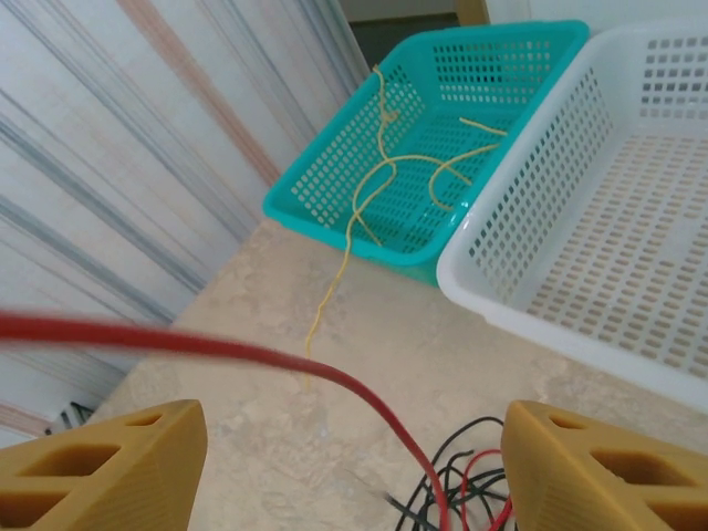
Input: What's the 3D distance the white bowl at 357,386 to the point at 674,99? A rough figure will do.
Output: I don't see a white bowl.
Input: Point to a teal basket, then give the depth in mm.
Output: 322,188, 581 millimeters
